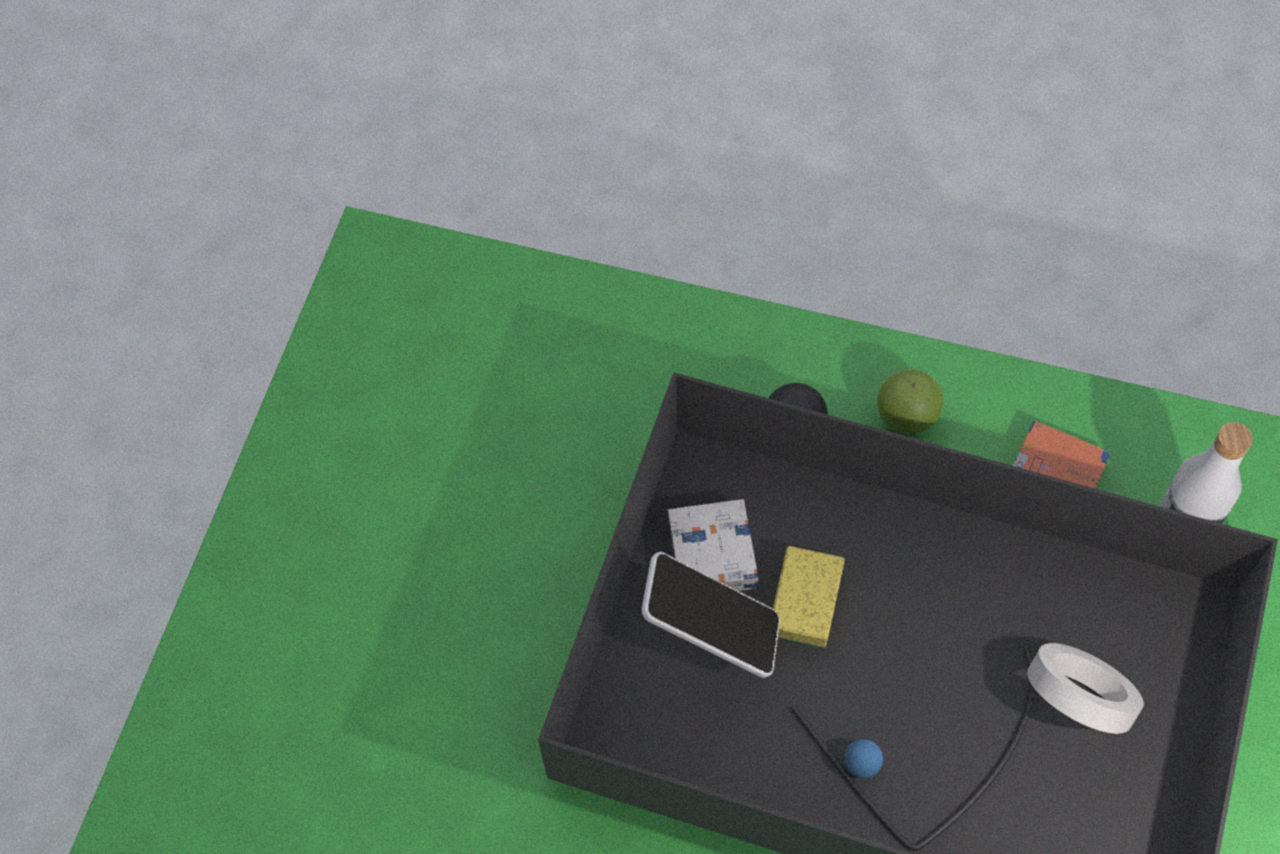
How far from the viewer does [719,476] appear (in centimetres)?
187.8

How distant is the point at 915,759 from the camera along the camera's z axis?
1.733 metres

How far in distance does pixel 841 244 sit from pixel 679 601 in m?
1.154

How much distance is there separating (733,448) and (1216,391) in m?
1.021

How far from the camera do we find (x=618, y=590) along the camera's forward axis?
5.967 ft

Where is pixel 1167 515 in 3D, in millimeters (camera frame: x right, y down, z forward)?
(504, 85, 1724)

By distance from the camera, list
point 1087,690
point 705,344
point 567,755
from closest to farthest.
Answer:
point 567,755 < point 1087,690 < point 705,344

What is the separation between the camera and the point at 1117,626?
5.874 ft

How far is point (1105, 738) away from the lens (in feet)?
5.702

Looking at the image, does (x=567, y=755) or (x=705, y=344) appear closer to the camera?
(x=567, y=755)

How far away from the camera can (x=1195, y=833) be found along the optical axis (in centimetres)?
167.9

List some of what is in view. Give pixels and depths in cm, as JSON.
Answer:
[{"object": "sponge", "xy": [807, 596], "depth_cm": 178.1}, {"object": "phone", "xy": [711, 614], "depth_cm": 171.5}]

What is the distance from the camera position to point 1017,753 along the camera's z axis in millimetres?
1733

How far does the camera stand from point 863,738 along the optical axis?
5.721ft

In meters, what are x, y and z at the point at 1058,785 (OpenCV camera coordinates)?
(0.399, 0.342, 1.718)

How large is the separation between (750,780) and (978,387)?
0.498 meters

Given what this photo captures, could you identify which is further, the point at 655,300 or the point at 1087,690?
the point at 655,300

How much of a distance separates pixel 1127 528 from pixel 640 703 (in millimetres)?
508
